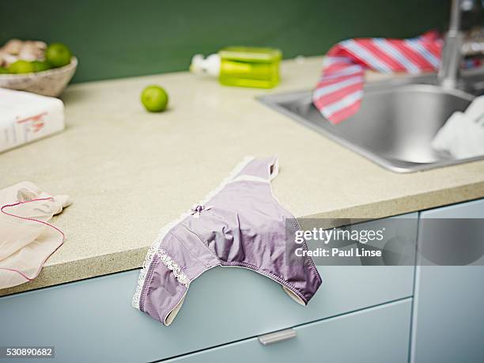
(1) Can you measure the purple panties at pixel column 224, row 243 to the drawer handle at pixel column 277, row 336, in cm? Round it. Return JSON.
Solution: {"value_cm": 21}
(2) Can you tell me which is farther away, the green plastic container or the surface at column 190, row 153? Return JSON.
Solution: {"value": "green plastic container"}
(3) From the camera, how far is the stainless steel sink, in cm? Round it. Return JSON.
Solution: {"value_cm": 212}
